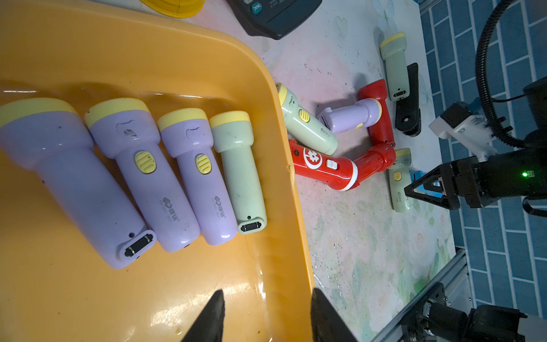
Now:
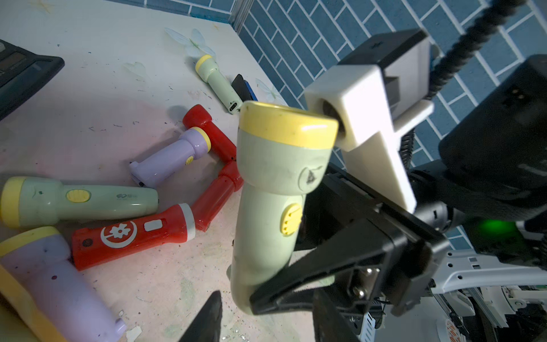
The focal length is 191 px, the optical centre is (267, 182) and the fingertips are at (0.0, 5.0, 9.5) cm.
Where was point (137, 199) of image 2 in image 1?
[328, 139]
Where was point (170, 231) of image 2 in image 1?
[339, 176]
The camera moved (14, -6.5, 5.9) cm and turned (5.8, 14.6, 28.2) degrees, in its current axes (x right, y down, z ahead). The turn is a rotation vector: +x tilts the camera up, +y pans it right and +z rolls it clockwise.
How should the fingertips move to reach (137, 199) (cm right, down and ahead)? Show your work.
Match in image 1: (328, 139)
Lens distortion: small
Corrected for the turn = (328, 139) rotated by (-5.8, -14.6, -28.2) degrees = (257, 148)
Disparity in x = 257 - 137 = 120 px
Pixels from centre = 257 - 267 = -10 px
Depth = (focal length · move right - pixels from centre · move ahead) / disparity = (191 · 14 - (-10) · 5.9) / 120 = (2674 - (-59)) / 120 = 2733 / 120 = 22.8 cm
Right of the camera = (x - centre x) · depth / focal length = (137 - 267) · 22.8 / 191 = -15.5 cm
Down from the camera = (y - centre y) · depth / focal length = (199 - 182) · 22.8 / 191 = 2.0 cm
Offset = (right, down, depth) - fingertips = (-15.5, 2.0, 22.8) - (0.0, 5.0, 9.5) = (-15.5, -3.0, 13.3) cm
Between the fingers? no
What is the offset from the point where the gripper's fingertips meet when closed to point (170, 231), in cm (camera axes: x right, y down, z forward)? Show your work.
Match in image 1: (339, 176)
Lens distortion: small
Corrected for the turn = (339, 176) rotated by (-5.8, -14.6, -28.2) degrees = (283, 175)
Disparity in x = 283 - 170 = 113 px
Pixels from centre = 283 - 267 = 16 px
Depth = (focal length · move right - pixels from centre · move ahead) / disparity = (191 · 14 - 16 · 5.9) / 113 = (2674 - 94.4) / 113 = 2579.6 / 113 = 22.8 cm
Right of the camera ≈ -11.5 cm
Down from the camera ≈ 5.4 cm
Offset = (right, down, depth) - fingertips = (-11.5, 5.4, 22.8) - (0.0, 5.0, 9.5) = (-11.5, 0.4, 13.3) cm
Between the fingers? no
